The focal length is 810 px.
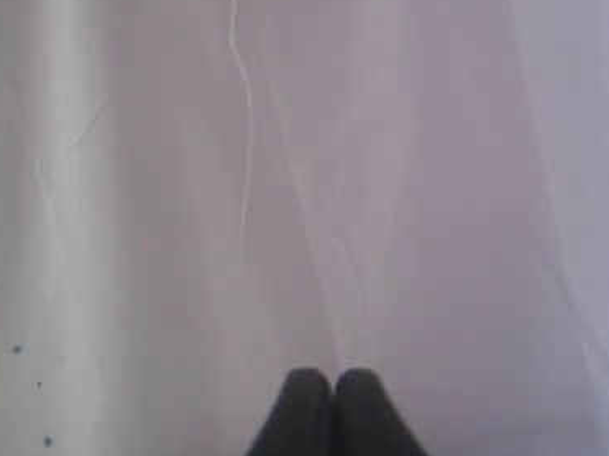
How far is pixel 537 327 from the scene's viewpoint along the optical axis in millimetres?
797

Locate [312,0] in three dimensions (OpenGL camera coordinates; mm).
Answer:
(8, 210, -744)

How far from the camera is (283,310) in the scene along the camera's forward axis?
0.812 m

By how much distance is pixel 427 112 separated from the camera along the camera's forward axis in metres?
0.757

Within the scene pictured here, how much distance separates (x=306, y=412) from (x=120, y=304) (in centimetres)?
74.6

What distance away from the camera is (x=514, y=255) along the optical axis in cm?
78.1

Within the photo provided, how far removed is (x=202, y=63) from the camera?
2.502ft

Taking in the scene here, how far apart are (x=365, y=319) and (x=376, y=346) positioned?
0.104 feet

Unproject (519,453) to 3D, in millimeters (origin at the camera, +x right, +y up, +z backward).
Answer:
(220, -231, -831)

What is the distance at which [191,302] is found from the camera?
817mm

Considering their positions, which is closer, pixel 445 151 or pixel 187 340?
pixel 445 151

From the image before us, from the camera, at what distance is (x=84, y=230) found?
80.9 cm

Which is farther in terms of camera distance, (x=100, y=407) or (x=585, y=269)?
(x=100, y=407)

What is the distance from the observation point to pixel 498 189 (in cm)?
76.7

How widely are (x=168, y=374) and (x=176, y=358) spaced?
0.067 feet

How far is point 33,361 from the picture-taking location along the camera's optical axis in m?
0.847

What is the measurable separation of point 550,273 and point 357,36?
0.294 metres

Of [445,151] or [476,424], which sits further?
[476,424]

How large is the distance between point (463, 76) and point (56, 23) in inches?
15.11

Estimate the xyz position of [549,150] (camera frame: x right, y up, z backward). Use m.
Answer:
(0.229, 0.073, -0.756)

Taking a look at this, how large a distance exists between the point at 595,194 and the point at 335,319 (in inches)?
10.89
